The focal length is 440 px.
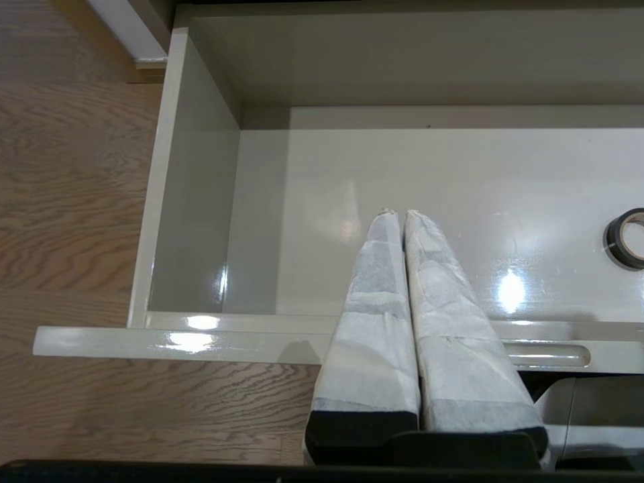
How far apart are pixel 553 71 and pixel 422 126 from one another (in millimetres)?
152

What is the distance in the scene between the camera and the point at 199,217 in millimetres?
414

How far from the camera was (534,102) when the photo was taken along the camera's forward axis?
0.491 metres

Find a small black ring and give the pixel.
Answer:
[640,237]

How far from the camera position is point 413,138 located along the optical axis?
20.42 inches

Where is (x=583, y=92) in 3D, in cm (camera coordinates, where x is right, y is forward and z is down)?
(29.4, 46.4, -16.8)

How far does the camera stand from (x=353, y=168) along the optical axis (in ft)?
1.691

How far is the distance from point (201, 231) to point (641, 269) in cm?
44.9

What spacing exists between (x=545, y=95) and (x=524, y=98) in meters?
0.023

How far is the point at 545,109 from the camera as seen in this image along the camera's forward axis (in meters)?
0.494

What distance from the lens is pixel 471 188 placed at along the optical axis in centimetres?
49.1

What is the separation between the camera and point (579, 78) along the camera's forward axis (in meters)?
0.445

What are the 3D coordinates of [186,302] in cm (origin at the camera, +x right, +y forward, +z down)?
(-11.4, 38.1, 5.2)

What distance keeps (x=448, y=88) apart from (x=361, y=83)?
0.099 m

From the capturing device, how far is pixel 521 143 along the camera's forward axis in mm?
493
